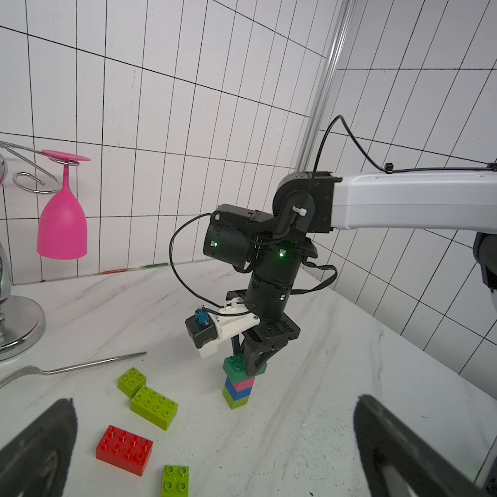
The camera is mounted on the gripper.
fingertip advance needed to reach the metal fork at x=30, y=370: 24.2cm.
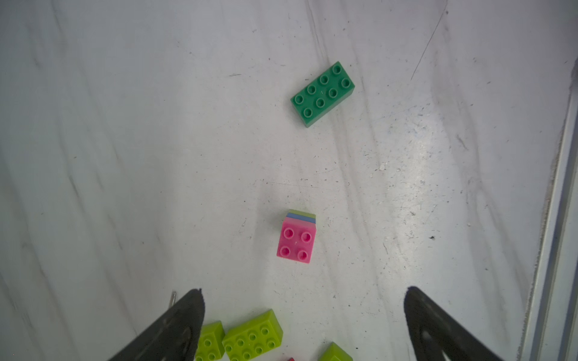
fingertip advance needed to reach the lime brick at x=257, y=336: 6.7cm.
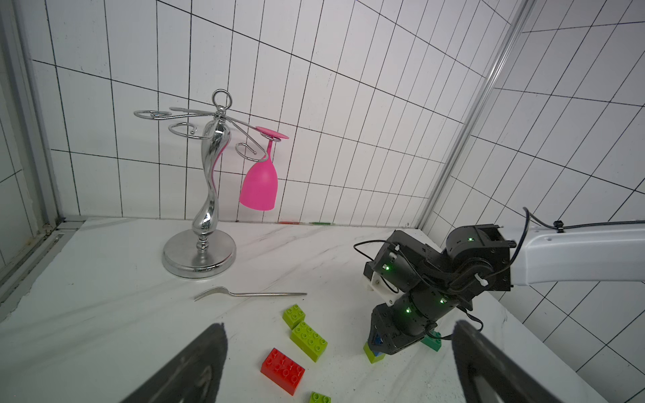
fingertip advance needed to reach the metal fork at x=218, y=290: 26.7cm.
